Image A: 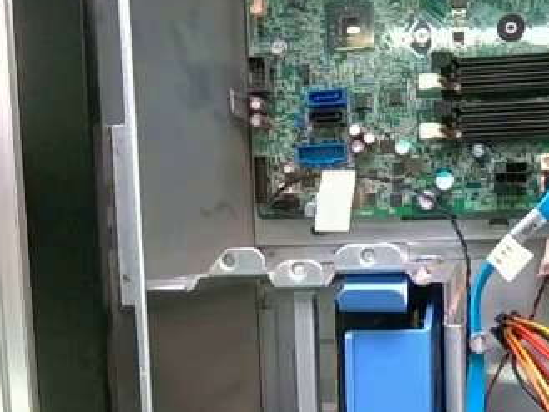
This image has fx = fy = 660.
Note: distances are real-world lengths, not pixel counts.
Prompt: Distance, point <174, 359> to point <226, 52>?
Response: About 5.4 in apart.

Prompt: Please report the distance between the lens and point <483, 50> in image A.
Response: Roughly 11.4 in.

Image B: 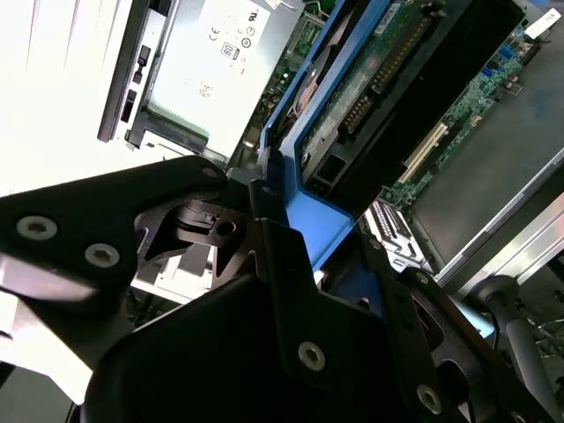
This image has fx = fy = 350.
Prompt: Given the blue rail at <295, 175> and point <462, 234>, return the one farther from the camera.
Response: My answer is point <462, 234>.

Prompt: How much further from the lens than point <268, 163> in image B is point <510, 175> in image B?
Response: It's 7.4 in deeper.

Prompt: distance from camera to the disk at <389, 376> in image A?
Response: It's roughly 6.2 in from the lens.

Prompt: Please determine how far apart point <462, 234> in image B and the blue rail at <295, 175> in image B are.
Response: Approximately 11.5 in.

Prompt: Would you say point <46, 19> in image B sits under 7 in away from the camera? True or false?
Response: False.

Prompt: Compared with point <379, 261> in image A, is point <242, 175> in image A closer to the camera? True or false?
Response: False.

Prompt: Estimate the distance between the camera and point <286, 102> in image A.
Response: Maybe 12.3 in.

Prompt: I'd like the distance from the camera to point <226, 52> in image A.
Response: 11.9 in, roughly.

